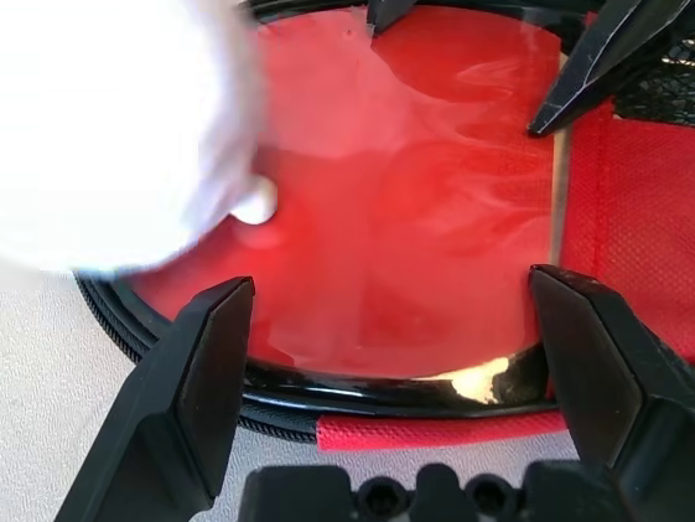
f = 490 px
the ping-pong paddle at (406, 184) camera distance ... 0.151 m
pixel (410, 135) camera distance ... 0.161 m
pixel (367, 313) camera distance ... 0.131 m
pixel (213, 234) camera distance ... 0.153 m
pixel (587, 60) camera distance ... 0.130 m
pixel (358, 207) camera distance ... 0.150 m
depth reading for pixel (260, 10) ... 0.201 m
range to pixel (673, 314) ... 0.115 m
